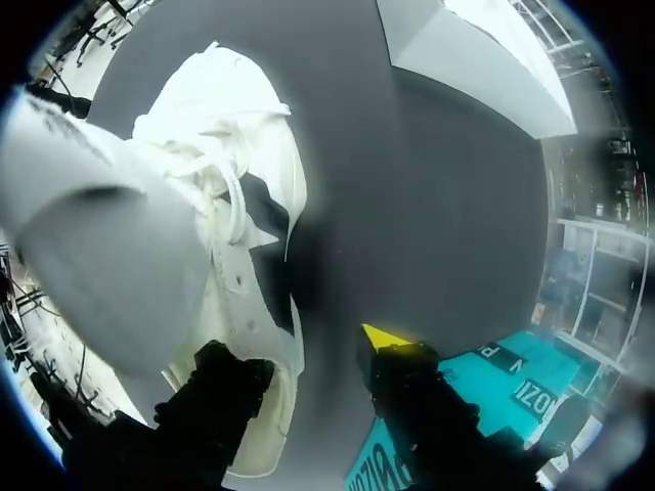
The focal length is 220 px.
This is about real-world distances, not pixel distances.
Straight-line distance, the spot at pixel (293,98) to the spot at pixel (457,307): 26.6 cm.
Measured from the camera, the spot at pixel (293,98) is 14.9 cm away.
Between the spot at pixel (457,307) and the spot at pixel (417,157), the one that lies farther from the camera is the spot at pixel (457,307).
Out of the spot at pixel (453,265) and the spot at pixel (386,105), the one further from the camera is the spot at pixel (453,265).
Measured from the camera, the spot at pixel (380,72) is 15.1 cm away.
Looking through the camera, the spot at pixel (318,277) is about 17.5 cm away.
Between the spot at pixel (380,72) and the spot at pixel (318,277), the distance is 20.3 cm.
